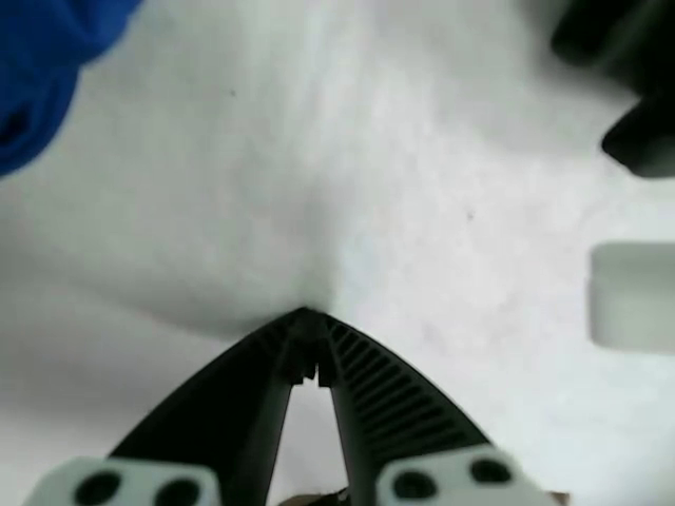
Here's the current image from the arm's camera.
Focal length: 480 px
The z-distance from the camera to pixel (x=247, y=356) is 10 cm.
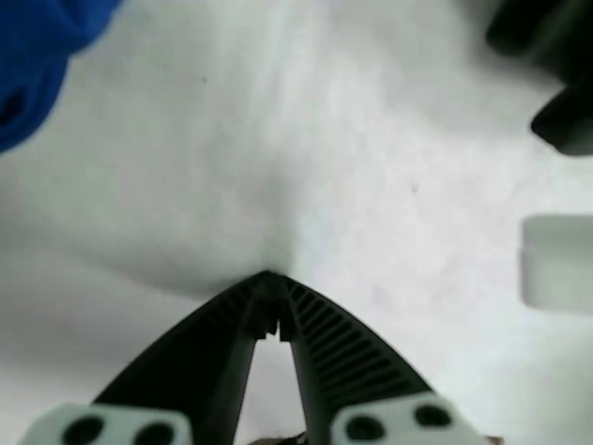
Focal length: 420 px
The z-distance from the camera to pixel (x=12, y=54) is 5 cm.
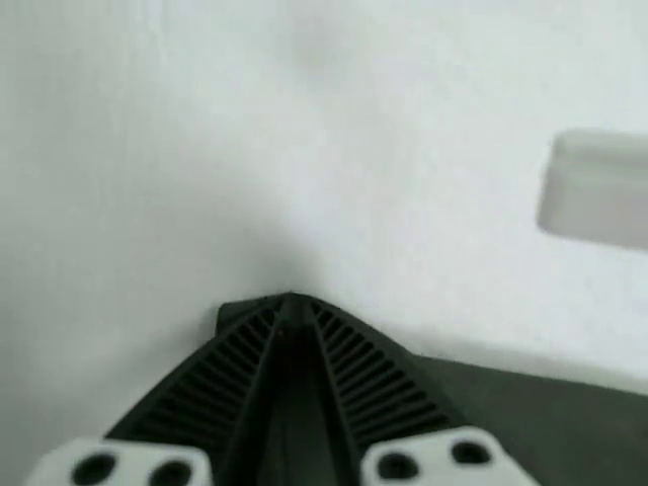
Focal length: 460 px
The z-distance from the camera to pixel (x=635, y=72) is 12 cm.
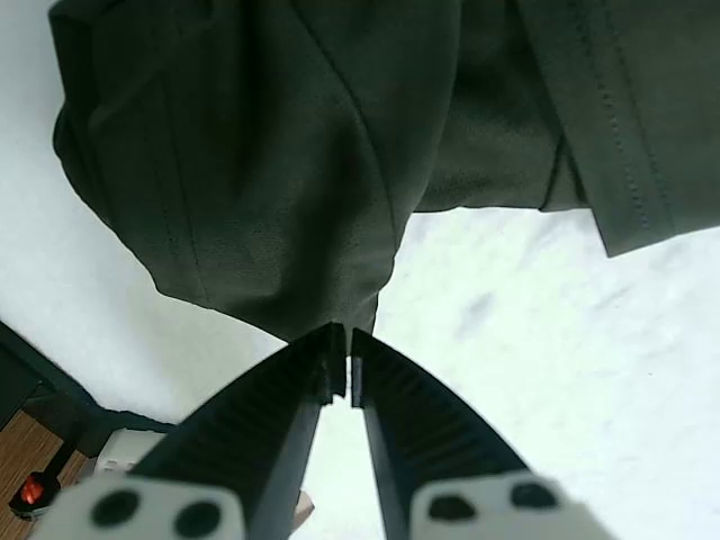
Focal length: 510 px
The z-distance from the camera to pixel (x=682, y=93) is 12 cm.
